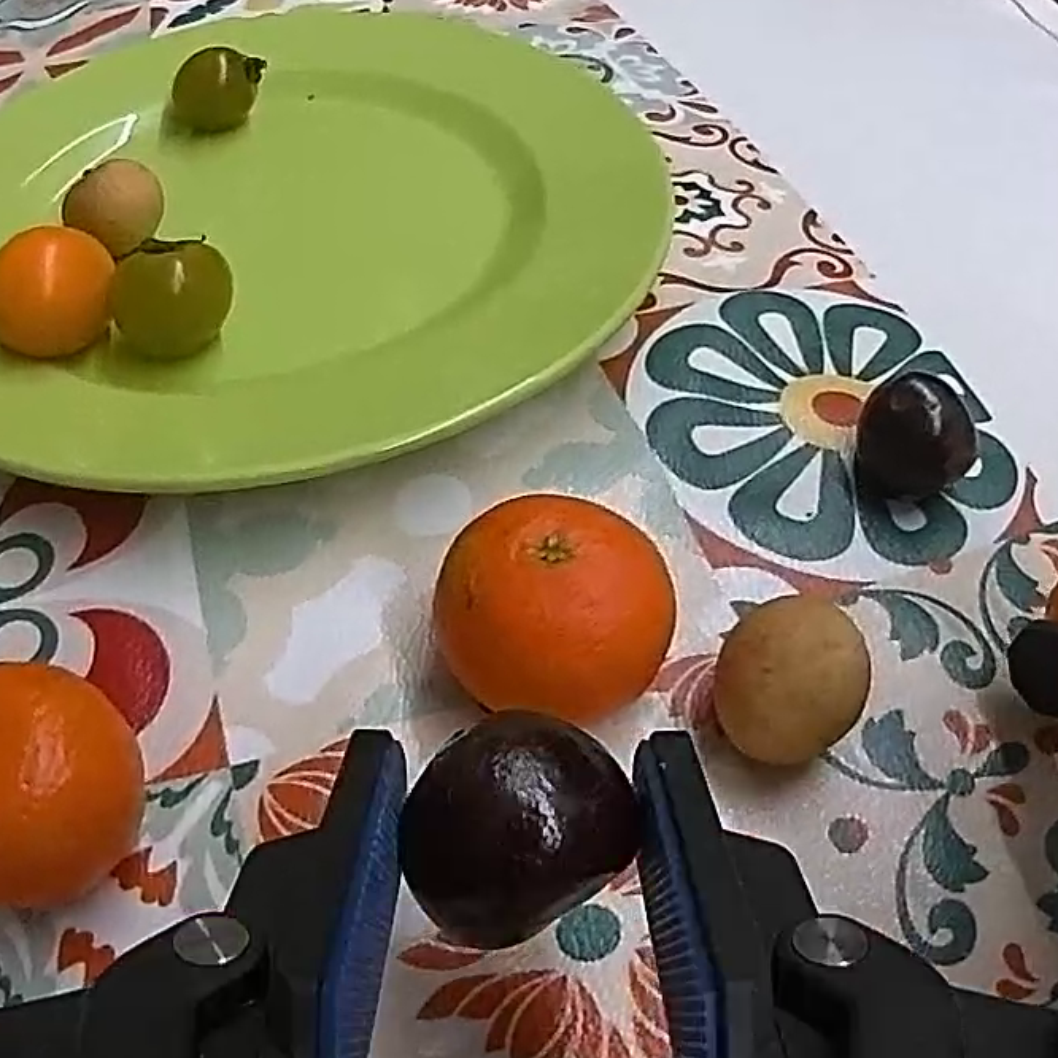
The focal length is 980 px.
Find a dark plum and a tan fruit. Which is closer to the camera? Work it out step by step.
Dark plum: at (518, 826), depth ≈ 10.4 cm
Tan fruit: at (793, 680), depth ≈ 15.3 cm
Compare the depths: 10.4 < 15.3
Closer to the camera: dark plum
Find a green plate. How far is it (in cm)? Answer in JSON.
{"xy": [467, 291], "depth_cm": 23.5}
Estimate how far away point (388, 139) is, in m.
0.281
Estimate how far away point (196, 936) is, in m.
0.074
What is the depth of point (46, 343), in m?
0.200
